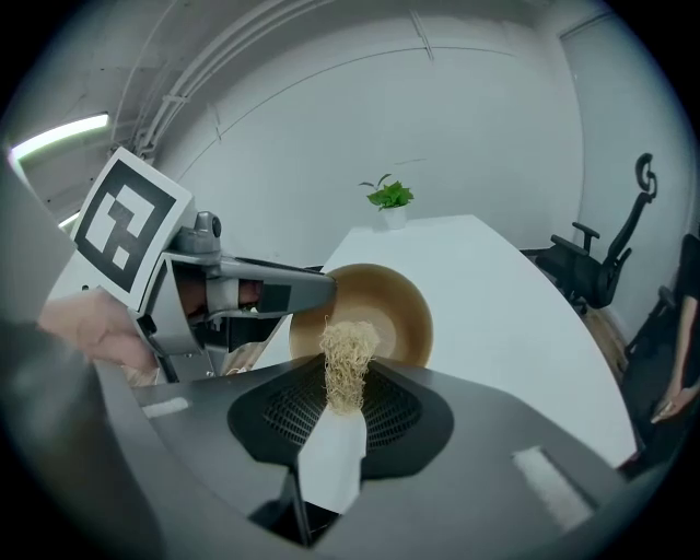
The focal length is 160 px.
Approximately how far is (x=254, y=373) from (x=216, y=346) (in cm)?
6.8

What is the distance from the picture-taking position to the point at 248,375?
0.07 meters

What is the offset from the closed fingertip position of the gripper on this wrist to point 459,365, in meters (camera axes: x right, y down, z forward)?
(0.155, 0.068, 0.075)

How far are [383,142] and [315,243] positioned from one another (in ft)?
4.16

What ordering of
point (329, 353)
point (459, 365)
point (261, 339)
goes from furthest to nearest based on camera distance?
point (459, 365) > point (261, 339) > point (329, 353)

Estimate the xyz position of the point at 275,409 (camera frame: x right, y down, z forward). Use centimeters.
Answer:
(-3.3, 6.0, 5.8)

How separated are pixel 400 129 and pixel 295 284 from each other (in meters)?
1.61

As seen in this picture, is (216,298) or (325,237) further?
(325,237)

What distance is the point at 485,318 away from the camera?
0.22m

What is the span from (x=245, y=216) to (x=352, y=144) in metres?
1.62

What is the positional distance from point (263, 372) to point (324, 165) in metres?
1.74

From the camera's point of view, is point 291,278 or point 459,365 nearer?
point 291,278

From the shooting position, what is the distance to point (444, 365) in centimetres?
18.9

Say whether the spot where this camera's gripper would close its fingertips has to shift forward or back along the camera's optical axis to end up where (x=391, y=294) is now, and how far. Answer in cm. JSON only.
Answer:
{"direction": "forward", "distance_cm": 5.8}

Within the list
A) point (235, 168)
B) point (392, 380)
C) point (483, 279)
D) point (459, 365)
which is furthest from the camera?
point (235, 168)

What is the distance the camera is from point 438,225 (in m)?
0.59

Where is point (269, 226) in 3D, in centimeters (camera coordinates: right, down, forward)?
(-101.4, -62.2, 194.7)

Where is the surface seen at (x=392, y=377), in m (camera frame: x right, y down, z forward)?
(0.022, 0.052, 0.075)

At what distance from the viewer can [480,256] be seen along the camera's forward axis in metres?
0.36

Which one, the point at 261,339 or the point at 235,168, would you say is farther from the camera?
the point at 235,168

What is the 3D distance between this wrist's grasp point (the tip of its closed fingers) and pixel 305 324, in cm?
5.8

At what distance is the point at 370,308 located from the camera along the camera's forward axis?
173mm

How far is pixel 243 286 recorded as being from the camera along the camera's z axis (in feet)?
0.31

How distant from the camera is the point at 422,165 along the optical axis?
3.899 feet

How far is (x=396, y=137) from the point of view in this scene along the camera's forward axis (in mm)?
1116

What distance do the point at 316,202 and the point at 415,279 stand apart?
61.90 inches

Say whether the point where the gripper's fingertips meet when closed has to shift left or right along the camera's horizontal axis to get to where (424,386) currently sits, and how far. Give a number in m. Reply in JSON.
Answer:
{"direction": "right", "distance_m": 0.041}
